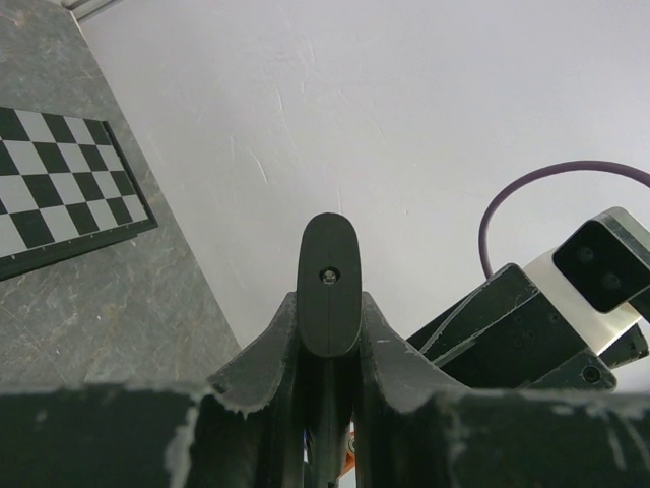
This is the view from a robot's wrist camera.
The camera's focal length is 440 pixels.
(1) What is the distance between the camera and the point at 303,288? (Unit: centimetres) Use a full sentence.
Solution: The point at 303,288 is at a depth of 10.1 centimetres.
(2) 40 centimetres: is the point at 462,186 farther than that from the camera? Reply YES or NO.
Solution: YES.
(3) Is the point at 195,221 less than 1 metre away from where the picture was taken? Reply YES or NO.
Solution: YES.
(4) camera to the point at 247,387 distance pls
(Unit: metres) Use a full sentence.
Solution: The point at 247,387 is at a depth of 0.074 metres.
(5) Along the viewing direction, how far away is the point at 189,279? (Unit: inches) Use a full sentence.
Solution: Along the camera's viewing axis, the point at 189,279 is 28.5 inches out.
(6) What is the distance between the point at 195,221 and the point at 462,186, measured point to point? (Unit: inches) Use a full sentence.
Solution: The point at 195,221 and the point at 462,186 sit about 18.7 inches from each other.
